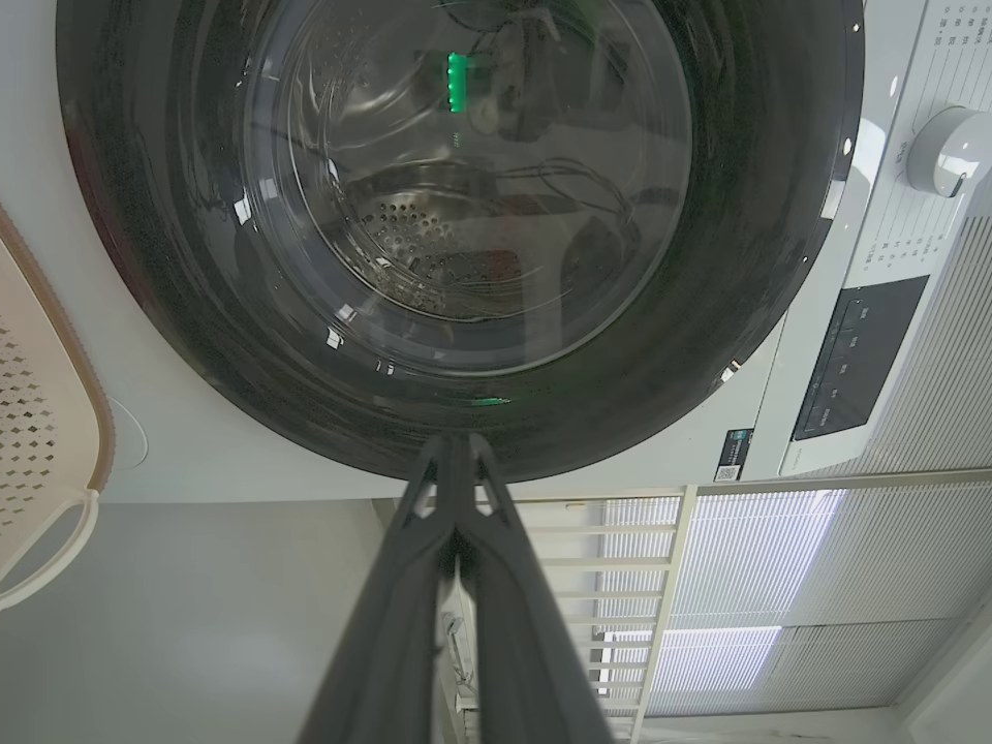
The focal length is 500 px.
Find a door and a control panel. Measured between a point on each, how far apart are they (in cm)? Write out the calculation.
Door: pixel (718, 257), depth ≈ 34.7 cm
Control panel: pixel (855, 357), depth ≈ 42.6 cm
Offset across the image ≈ 17.3 cm
Depth offset = 42.6 - 34.7 = 7.9 cm
Distance = √(offset across the image² + depth offset²) = √(17.3² + 7.9²) = 19.0 cm
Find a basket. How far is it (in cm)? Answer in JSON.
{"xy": [69, 393], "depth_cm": 42.1}
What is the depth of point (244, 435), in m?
0.46
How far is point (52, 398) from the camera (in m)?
0.42
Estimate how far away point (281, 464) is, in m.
0.47
